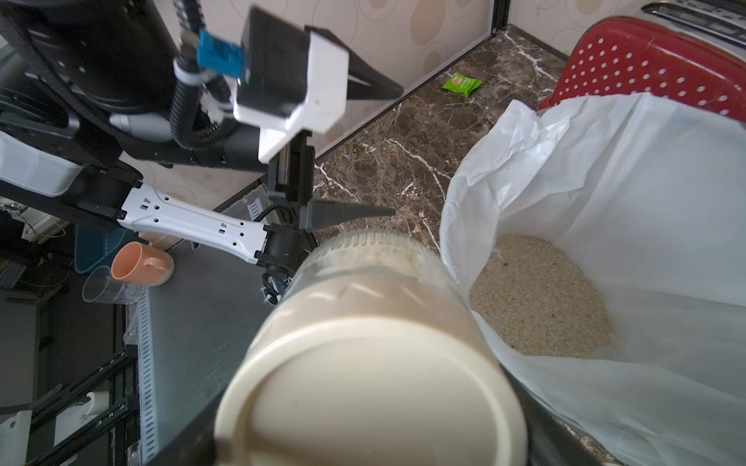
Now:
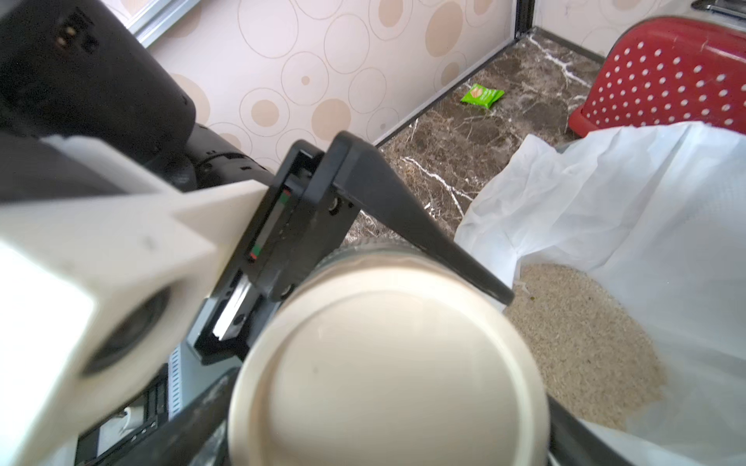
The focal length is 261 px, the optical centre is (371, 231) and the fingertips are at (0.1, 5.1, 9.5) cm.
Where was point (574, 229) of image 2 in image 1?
[546, 189]
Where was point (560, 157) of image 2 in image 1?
[539, 118]
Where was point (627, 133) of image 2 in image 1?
[593, 100]
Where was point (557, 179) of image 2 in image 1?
[536, 138]
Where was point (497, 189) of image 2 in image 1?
[483, 149]
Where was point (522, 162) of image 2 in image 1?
[507, 124]
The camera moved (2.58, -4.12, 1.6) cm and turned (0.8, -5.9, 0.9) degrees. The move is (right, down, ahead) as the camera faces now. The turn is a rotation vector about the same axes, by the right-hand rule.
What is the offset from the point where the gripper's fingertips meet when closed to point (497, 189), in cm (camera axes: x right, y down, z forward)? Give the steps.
Same point in image 1: (483, 149)
Lens distortion: small
Without the rotation = (483, 149) rotated by (-0.8, 5.9, -0.9) degrees = (514, 147)
Shift in y = 147 - 189 = -42 px
Pixels from centre = 147 - 231 = -84 px
Depth = (focal length * move down - pixels from centre * move ahead) / shift = (261 * (-4.12) - (-84) * 1.6) / (-42) = (-1075.32 - (-134.4)) / (-42) = -940.92 / (-42) = 22.4 cm
Right of the camera: about 10.9 cm
Down from the camera: about -3.4 cm
Offset = (right, down, depth) - fingertips = (10.9, -3.4, 22.4) - (0.1, 5.1, 9.5) = (10.8, -8.5, 12.9) cm
Would closing now pinch that exact spot? no
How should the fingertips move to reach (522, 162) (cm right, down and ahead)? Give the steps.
Same point in image 1: (507, 124)
Lens distortion: small
Without the rotation = (507, 124) rotated by (-0.8, 5.9, -0.9) degrees = (540, 119)
Shift in y = 119 - 162 = -43 px
Pixels from centre = 119 - 231 = -112 px
Depth = (focal length * move down - pixels from centre * move ahead) / shift = (261 * (-4.12) - (-112) * 1.6) / (-43) = (-1075.32 - (-179.2)) / (-43) = -896.12 / (-43) = 20.8 cm
Right of the camera: about 12.1 cm
Down from the camera: about -5.2 cm
Offset = (right, down, depth) - fingertips = (12.1, -5.2, 20.8) - (0.1, 5.1, 9.5) = (12.0, -10.3, 11.3) cm
Would closing now pinch that exact spot? no
